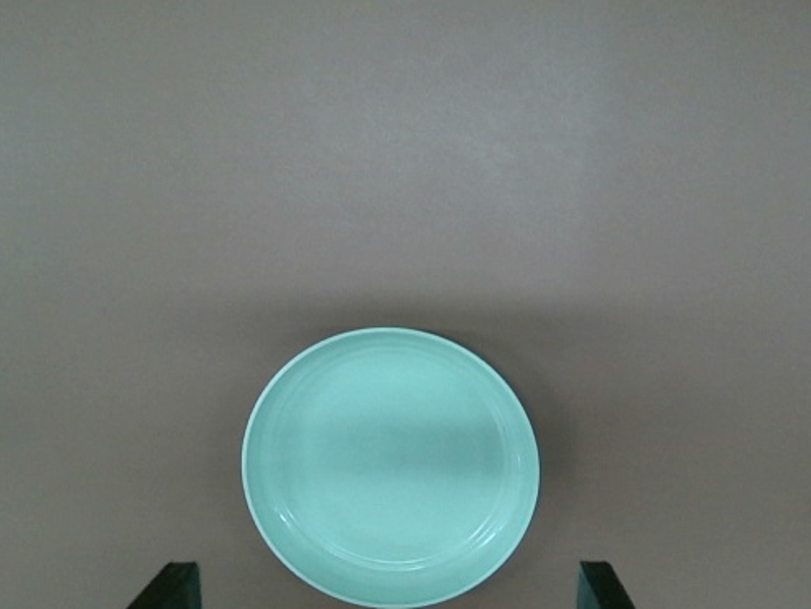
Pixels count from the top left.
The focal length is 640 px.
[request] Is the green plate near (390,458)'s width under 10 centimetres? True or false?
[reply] false
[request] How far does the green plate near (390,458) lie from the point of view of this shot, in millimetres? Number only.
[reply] 443
